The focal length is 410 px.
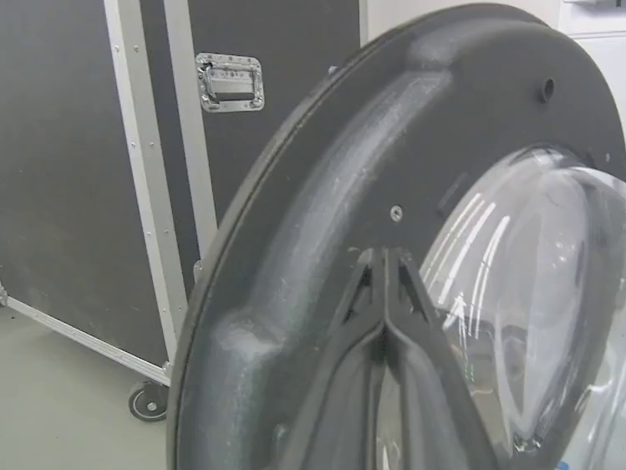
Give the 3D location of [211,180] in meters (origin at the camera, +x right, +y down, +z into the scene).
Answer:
(-0.186, -0.103, 0.817)

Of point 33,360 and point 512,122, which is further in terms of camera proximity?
point 33,360

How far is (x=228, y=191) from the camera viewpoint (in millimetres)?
845

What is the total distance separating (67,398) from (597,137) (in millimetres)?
1314

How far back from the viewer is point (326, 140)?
0.195 meters

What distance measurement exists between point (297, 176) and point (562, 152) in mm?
188

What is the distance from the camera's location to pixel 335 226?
0.179 meters

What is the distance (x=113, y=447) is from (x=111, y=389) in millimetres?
242

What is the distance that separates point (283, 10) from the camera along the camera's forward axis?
88.8 centimetres

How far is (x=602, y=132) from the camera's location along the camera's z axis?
0.290 metres

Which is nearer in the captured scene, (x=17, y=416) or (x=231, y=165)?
(x=231, y=165)

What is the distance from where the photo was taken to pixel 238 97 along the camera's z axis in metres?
0.838

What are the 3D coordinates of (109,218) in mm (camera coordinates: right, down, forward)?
(-371, -30, 836)

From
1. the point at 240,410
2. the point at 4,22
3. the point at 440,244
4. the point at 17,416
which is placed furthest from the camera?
the point at 17,416

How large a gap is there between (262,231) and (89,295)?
93.1cm

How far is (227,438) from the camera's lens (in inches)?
6.62

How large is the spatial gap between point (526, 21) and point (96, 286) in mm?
961

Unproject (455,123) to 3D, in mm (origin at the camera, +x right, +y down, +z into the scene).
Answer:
(71, -57, 198)

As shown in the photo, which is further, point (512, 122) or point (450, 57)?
point (512, 122)

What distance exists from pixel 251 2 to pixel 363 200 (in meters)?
0.793

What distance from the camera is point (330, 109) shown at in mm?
194

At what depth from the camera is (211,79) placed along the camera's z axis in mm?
787

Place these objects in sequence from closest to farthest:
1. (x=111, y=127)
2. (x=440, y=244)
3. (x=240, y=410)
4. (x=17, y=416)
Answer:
(x=240, y=410), (x=440, y=244), (x=111, y=127), (x=17, y=416)
